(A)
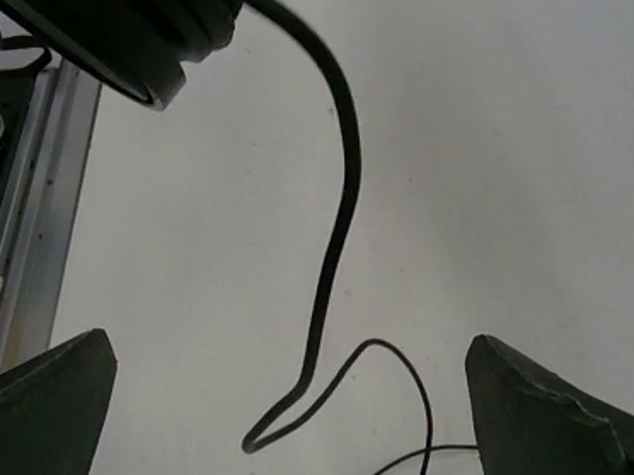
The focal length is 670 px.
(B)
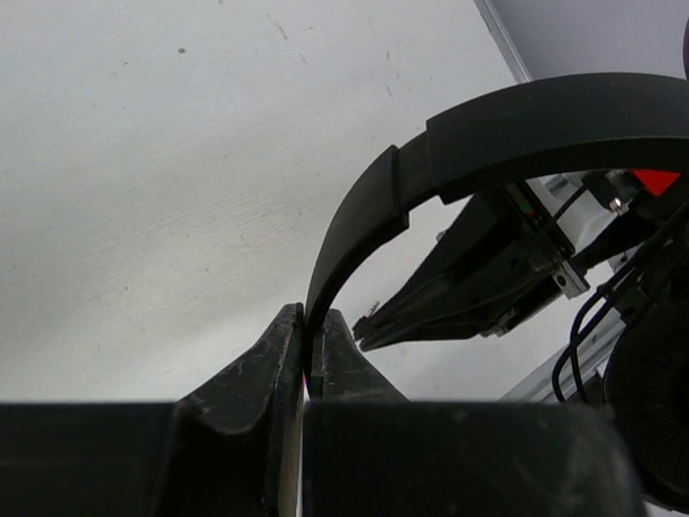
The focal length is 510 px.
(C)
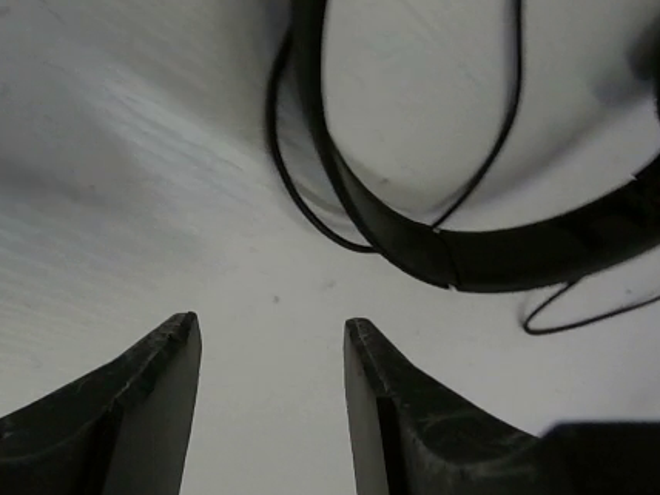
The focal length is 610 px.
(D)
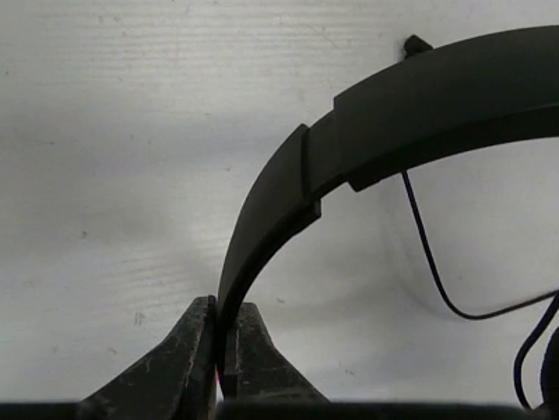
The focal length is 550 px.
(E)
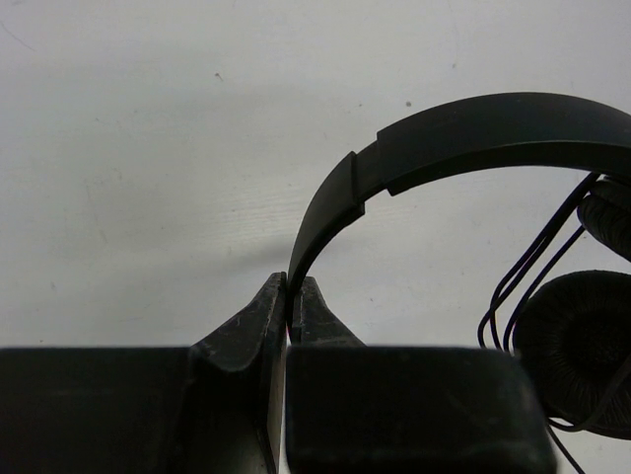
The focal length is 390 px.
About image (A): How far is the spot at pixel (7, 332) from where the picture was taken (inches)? 17.9
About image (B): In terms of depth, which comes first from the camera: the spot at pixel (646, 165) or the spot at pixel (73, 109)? spot at pixel (646, 165)
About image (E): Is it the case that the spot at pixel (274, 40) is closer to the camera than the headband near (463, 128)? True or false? False.
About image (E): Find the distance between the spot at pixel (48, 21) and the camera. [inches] 14.2
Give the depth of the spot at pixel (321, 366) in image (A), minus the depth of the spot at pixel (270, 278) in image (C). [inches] 9.1
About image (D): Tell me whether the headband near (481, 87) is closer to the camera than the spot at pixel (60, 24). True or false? True.
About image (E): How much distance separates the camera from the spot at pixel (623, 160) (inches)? 3.0
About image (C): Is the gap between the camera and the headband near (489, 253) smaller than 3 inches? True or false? False.
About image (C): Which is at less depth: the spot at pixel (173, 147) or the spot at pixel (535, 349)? spot at pixel (173, 147)
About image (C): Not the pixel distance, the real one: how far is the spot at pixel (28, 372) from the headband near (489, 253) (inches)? 6.0
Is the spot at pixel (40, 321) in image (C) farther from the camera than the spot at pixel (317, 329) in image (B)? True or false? True.
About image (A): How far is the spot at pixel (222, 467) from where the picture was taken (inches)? 15.3
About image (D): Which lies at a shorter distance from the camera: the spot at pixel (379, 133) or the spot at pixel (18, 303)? spot at pixel (379, 133)
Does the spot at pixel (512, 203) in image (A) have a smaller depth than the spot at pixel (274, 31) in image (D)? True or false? False.
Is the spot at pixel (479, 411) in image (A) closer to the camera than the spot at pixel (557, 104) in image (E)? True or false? False.
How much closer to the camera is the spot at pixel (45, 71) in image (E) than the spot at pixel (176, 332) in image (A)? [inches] 3.6
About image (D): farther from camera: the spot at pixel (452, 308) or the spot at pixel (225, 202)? spot at pixel (452, 308)
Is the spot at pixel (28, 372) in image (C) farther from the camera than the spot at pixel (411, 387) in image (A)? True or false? False.
